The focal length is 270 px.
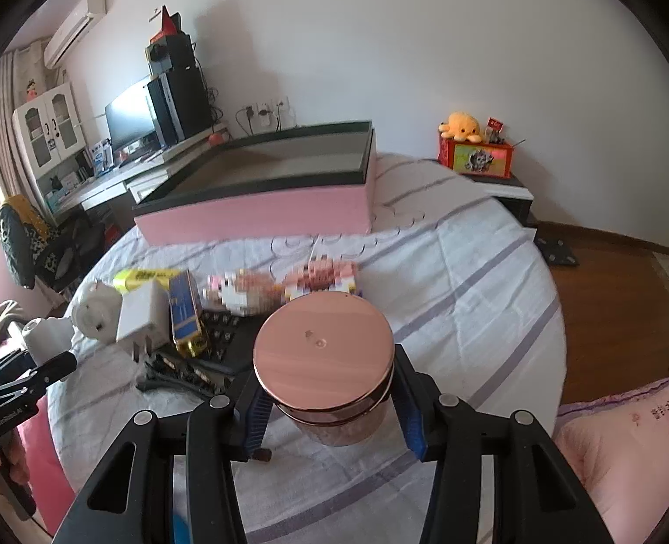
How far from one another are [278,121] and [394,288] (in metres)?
1.316

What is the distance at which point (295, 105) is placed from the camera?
1.132 m

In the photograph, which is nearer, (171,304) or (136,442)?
(136,442)

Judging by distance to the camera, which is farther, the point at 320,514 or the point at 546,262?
the point at 546,262

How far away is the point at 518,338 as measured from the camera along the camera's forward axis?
13.2cm

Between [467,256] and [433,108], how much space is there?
1.194 meters

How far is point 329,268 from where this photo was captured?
0.561ft

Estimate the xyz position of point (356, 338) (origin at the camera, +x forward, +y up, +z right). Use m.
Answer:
(0.089, -0.022, 0.008)

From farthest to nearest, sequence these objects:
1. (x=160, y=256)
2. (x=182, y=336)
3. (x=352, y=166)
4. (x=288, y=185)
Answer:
(x=352, y=166) > (x=160, y=256) > (x=288, y=185) > (x=182, y=336)

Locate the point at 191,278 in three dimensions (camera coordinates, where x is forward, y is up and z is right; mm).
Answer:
(186, -4, -109)

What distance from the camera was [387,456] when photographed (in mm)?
99

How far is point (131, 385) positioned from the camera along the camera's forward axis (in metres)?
0.139

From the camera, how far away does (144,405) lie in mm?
128

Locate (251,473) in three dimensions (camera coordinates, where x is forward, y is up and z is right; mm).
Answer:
(98, -96, -40)

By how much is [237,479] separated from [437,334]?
13.4cm

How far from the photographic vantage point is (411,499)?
0.081 metres

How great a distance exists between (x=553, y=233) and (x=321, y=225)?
1.723 m

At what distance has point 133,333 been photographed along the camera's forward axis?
0.453 ft

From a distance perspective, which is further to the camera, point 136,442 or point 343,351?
point 343,351

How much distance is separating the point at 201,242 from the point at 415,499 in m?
0.291

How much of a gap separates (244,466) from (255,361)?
0.069 m

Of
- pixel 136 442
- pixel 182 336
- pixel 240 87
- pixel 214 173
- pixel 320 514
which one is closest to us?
pixel 136 442

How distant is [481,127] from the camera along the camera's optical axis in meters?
1.036
